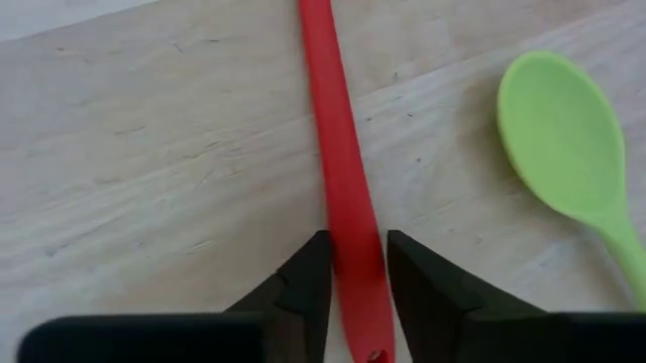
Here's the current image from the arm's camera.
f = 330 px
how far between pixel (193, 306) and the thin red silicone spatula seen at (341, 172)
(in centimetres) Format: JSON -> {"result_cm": 5.5}
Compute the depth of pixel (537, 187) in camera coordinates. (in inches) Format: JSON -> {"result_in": 3.9}
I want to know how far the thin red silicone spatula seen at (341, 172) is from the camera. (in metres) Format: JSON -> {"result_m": 0.095}
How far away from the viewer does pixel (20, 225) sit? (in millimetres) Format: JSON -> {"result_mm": 80}
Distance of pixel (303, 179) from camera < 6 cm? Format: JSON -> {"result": false}
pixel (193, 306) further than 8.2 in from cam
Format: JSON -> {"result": false}
